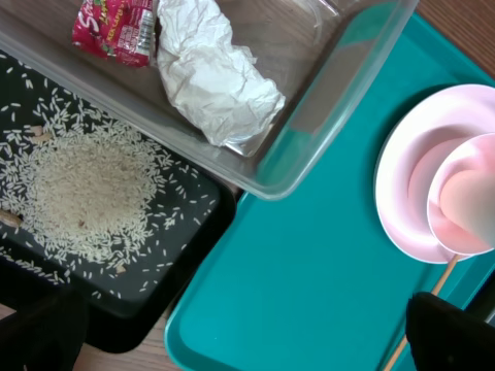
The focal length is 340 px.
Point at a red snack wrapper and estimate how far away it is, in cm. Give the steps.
Pixel: (113, 27)
Edges: (73, 33), (153, 33)
Apparent span = 153 - 73 = 80 px
Physical span ≈ 5.8 cm
Depth = focal length × physical span / apparent span = 340 × 5.8 / 80 = 24.6 cm
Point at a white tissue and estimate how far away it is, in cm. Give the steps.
Pixel: (230, 101)
Edges: (168, 97), (238, 46)
Apparent span = √((238 - 168)² + (97 - 46)²) = 87 px
Physical span ≈ 6.6 cm
Depth = focal length × physical span / apparent span = 340 × 6.6 / 87 = 25.8 cm
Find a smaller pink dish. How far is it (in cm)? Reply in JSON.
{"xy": [491, 153], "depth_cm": 33.2}
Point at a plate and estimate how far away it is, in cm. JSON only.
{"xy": [470, 109], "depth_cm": 32.9}
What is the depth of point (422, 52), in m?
0.32
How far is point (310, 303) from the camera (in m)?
0.37
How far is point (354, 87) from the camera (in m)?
0.22
